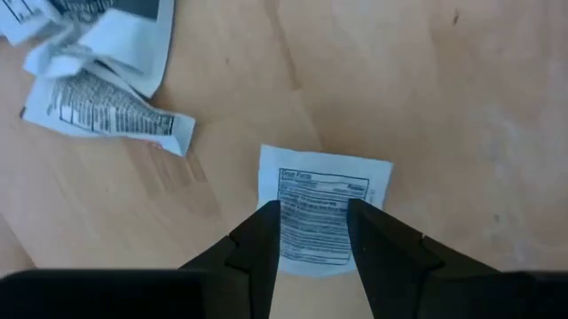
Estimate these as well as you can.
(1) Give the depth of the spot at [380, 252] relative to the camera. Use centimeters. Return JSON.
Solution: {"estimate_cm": 7.7}
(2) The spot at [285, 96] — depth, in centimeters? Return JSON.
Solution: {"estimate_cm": 10.7}
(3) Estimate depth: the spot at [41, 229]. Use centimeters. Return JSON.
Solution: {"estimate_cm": 12.7}
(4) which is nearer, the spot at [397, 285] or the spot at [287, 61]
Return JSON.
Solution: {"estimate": "spot at [397, 285]"}
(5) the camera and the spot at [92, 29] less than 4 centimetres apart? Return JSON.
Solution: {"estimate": false}
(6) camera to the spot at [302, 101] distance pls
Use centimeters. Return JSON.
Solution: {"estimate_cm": 10.7}
